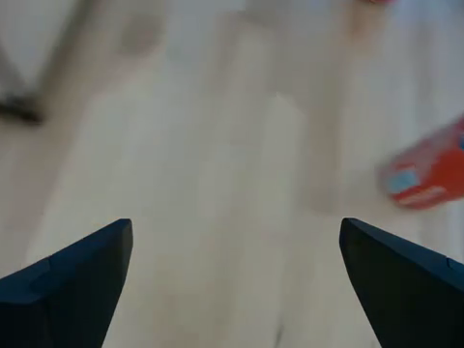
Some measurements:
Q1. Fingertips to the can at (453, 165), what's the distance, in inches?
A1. My estimate: 9.8 inches.

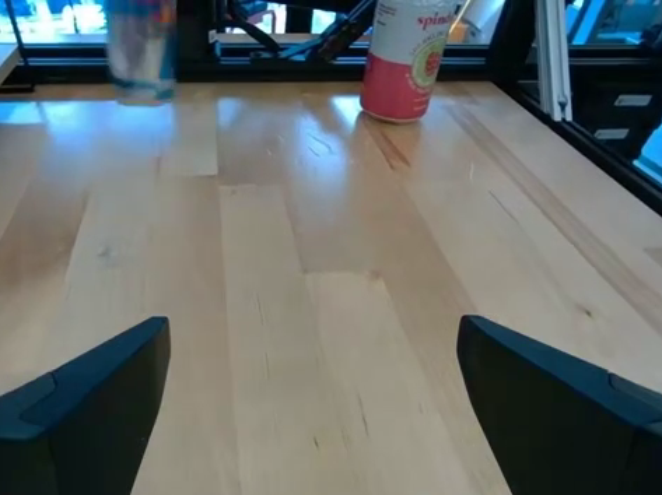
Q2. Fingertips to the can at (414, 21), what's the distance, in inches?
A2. My estimate: 13.7 inches.

